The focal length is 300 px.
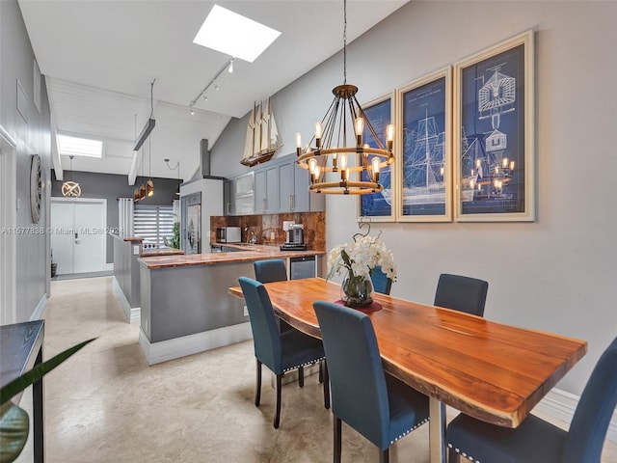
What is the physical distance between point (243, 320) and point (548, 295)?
2.89 m

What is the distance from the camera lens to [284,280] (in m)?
3.01

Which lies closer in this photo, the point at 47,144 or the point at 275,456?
the point at 275,456

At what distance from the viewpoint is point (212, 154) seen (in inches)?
299

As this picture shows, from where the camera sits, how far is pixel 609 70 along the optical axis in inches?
74.9

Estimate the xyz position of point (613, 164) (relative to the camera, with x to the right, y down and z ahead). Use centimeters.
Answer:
(191, -42, 189)

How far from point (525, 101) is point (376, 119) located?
5.02 feet

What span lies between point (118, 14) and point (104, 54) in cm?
93

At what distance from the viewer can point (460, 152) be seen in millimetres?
2662

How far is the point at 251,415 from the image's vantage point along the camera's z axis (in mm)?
2135

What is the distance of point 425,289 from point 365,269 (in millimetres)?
1488

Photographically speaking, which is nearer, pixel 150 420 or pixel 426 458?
pixel 426 458

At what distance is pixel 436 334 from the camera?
1.53 meters

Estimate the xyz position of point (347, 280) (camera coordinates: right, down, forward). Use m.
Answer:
(0.25, 0.32, 1.97)

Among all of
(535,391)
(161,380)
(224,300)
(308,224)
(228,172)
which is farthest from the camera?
(228,172)

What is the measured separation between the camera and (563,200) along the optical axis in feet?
6.88

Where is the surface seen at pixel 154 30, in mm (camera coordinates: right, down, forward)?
(-1706, -2230, 3352)

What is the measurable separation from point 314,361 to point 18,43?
13.6 feet

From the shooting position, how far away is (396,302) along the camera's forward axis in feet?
6.98

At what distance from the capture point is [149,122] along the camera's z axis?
4.78 metres

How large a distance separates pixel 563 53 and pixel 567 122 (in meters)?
0.48

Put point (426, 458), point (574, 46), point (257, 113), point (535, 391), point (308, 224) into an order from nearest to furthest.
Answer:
point (535, 391) < point (426, 458) < point (574, 46) < point (308, 224) < point (257, 113)

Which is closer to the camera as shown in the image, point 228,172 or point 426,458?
point 426,458
